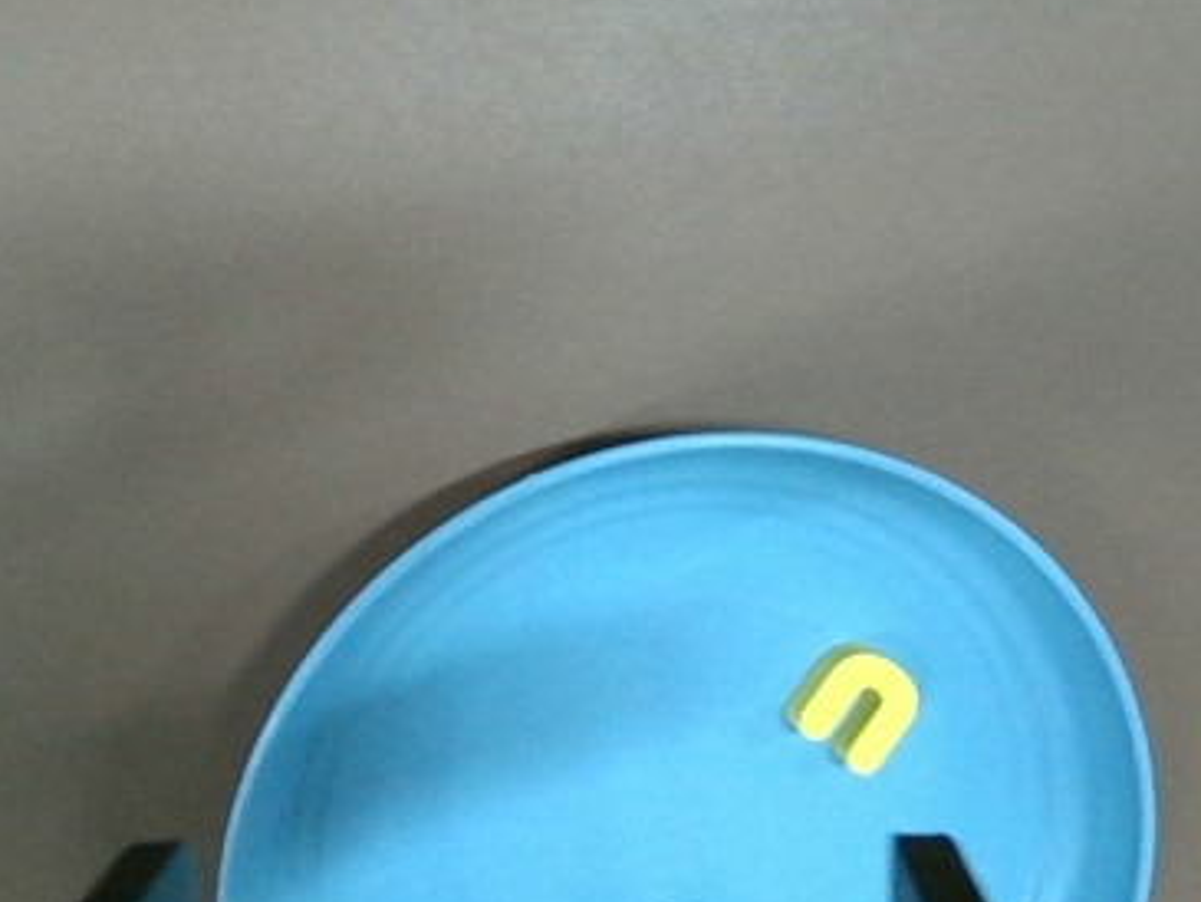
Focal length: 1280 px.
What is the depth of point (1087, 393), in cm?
28.2
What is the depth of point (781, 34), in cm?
25.7
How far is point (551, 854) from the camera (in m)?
0.274
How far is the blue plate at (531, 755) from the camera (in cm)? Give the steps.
True size ~ 19.0 cm
Opposite edges: (235, 808), (1149, 808)
Apparent size = 1149 - 235 = 914 px
Distance = focal length * true size / apparent size = 1280 * 19.0 / 914 = 26.6 cm
